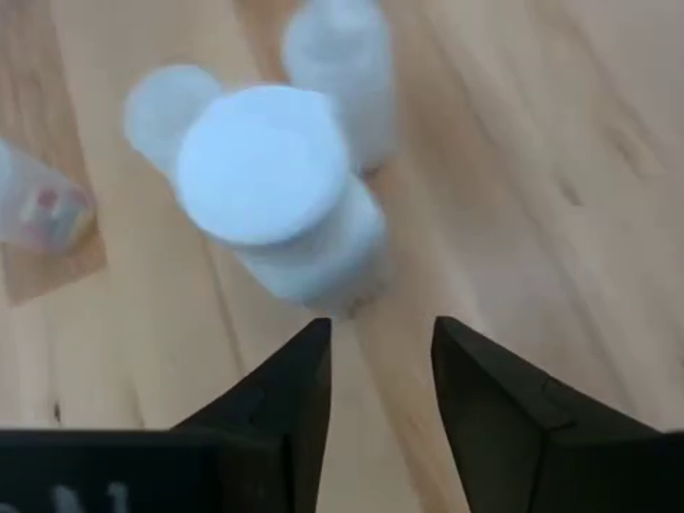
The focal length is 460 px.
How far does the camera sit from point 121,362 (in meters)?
0.178

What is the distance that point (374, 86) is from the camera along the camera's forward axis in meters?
0.138

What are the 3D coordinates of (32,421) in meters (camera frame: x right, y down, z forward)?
(-0.121, 0.064, 0.177)

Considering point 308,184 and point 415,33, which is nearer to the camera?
point 308,184

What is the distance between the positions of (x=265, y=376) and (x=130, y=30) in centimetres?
21.3

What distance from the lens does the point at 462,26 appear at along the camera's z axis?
0.638 ft

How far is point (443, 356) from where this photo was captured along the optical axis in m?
0.096

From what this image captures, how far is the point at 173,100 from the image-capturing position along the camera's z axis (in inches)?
5.24

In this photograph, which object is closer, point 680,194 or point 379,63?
point 379,63

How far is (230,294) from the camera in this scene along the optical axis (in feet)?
0.587

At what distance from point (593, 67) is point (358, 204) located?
13.6 centimetres

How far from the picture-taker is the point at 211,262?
0.183 metres

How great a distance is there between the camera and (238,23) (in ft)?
0.695

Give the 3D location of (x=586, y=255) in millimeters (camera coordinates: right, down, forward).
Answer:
(87, 0, 164)

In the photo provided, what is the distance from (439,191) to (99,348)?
147mm

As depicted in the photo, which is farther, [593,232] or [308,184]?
[593,232]

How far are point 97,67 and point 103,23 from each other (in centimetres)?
2.5

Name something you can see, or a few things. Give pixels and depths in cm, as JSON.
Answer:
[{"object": "bottle", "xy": [264, 163], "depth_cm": 9.7}]
